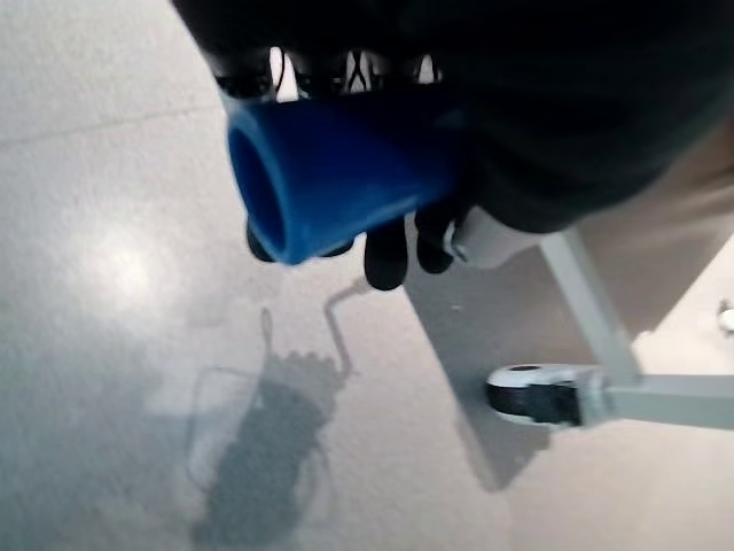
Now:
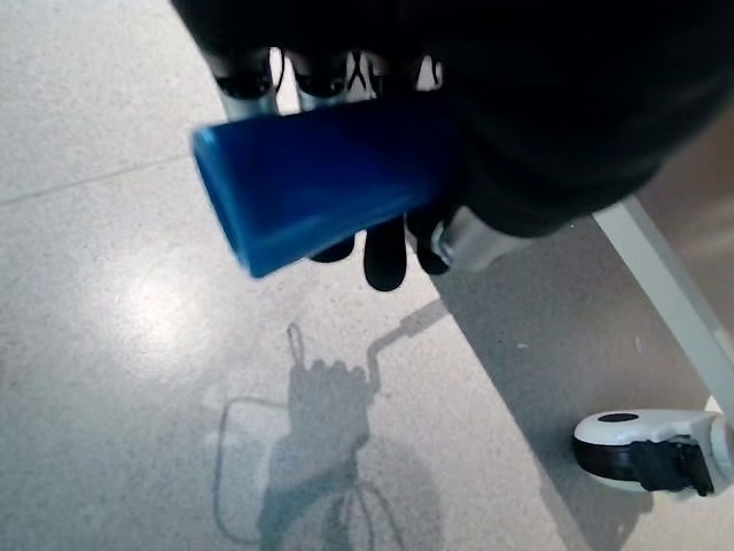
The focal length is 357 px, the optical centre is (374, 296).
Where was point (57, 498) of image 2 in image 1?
[45, 401]
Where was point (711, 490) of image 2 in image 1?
[583, 424]
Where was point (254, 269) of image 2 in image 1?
moved
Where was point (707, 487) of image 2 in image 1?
[579, 421]
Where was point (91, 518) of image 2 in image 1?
[74, 418]
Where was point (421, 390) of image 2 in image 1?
[364, 337]
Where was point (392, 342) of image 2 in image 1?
[344, 297]
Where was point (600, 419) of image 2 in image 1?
[510, 369]
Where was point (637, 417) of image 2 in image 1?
[538, 368]
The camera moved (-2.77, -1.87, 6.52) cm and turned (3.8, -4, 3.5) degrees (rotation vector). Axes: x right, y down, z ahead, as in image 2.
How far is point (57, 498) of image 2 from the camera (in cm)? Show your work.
In image 1: (45, 401)
Lens distortion: small
Without the rotation = (45, 401) rotated by (-3.8, 4, -3.5) degrees = (89, 439)
Disparity in y = 439 - 498 = -59 px
Pixels from centre = 439 - 296 = 143 px
Depth = (focal length × move down - pixels from centre × move ahead) / disparity = (357 × (-1.87) - 143 × 6.52) / (-59) = (-667.59 - 932.36) / (-59) = -1599.95 / (-59) = 27.1 cm
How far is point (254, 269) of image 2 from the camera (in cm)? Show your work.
In image 1: it moved, so can't triangulate
Depth ≈ 8.7 cm
